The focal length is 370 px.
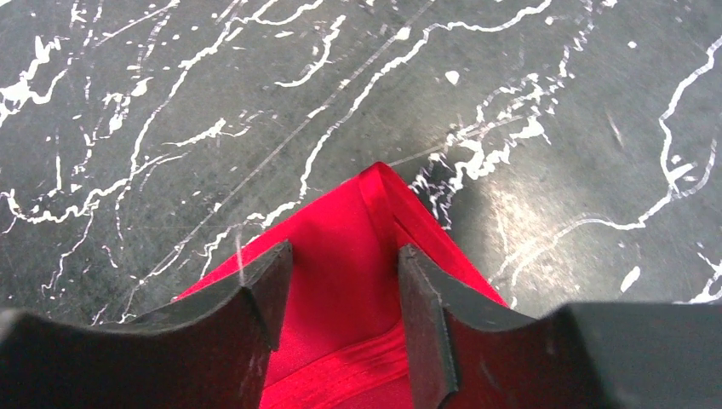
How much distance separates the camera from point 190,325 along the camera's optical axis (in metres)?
0.07

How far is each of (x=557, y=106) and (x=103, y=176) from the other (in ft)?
0.69

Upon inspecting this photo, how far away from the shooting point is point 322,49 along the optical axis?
0.513 ft

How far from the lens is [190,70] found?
170 millimetres

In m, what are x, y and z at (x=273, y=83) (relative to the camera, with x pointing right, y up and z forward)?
(-0.039, 0.055, 0.162)

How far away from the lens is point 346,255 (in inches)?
5.92

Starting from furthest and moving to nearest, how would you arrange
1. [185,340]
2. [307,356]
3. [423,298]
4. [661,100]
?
[307,356], [661,100], [423,298], [185,340]

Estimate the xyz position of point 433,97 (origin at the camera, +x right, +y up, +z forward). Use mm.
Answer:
(29, 44, 148)

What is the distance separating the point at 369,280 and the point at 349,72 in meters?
0.09

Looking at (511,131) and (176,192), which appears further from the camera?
(176,192)

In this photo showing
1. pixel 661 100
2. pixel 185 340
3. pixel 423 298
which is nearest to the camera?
pixel 185 340

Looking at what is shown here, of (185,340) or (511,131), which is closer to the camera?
(185,340)

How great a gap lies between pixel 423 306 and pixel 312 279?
7.6cm

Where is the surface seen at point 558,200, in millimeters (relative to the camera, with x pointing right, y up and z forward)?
(76, 3, 141)

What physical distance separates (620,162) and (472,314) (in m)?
0.10

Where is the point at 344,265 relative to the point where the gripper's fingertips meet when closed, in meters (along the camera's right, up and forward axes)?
(0.001, -0.006, 0.002)

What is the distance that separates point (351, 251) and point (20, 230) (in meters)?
0.19

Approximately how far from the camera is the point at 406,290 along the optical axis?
0.12 meters

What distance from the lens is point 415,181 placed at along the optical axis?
152 millimetres

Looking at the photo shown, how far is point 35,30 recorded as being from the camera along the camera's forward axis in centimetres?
18.7

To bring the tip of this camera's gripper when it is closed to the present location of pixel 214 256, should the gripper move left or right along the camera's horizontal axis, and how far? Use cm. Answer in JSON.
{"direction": "left", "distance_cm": 6.2}

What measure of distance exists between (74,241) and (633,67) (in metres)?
0.27

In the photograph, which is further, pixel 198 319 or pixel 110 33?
pixel 110 33

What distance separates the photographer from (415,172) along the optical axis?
0.498 ft

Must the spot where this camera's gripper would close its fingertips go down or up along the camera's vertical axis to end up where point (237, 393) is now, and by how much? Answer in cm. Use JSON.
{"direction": "down", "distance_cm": 2.4}

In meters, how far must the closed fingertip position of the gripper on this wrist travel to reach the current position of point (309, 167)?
0.04

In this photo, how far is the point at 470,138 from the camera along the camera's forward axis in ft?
0.48
